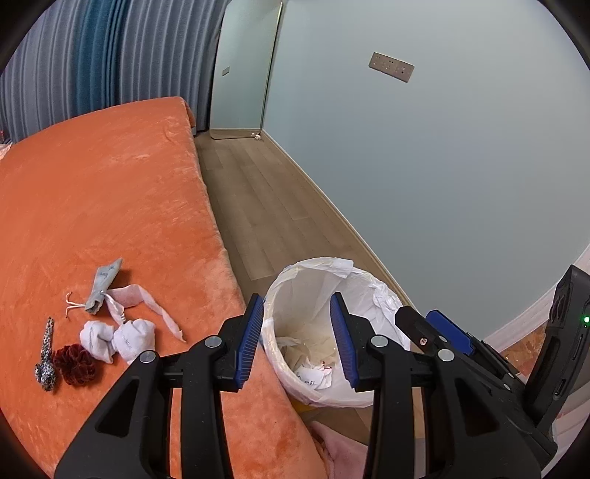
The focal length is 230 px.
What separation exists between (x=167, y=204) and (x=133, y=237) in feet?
0.370

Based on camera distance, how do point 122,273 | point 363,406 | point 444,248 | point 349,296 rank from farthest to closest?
point 444,248
point 349,296
point 122,273
point 363,406

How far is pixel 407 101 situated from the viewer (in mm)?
741

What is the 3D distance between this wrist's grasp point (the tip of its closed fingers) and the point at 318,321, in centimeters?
39.8

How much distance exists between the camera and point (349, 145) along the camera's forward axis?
110.0 centimetres

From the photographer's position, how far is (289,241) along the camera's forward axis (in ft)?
3.707

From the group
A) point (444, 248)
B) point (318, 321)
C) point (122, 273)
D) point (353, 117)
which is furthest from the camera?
point (353, 117)

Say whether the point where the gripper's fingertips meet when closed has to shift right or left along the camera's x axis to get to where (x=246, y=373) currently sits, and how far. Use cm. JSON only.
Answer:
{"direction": "left", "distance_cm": 1.9}

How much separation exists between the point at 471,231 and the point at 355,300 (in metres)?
0.597

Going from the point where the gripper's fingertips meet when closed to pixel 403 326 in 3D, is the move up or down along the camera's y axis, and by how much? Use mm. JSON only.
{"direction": "down", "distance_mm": 29}

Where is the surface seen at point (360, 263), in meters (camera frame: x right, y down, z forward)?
(0.329, 0.127, 1.136)

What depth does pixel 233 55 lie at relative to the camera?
134.6 cm

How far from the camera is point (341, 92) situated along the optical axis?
3.388 feet

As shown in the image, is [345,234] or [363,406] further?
[345,234]

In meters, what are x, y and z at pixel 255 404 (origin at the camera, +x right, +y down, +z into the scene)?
(-0.053, 0.213, 0.231)

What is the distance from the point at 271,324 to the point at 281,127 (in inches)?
65.83

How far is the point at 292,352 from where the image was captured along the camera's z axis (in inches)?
17.22

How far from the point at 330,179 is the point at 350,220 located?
0.277 meters

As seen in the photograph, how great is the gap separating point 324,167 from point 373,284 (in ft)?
3.455

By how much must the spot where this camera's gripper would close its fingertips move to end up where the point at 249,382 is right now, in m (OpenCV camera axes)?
(-0.061, 0.155, 0.123)

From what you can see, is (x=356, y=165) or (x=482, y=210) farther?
(x=356, y=165)

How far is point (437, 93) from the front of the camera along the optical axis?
614mm

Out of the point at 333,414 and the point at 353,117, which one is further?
the point at 353,117

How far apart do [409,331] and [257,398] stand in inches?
8.62

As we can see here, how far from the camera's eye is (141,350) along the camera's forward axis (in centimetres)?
20.8

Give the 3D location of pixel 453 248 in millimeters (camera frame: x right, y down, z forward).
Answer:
(614, 35, 732)

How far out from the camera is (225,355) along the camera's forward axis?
7.6 centimetres
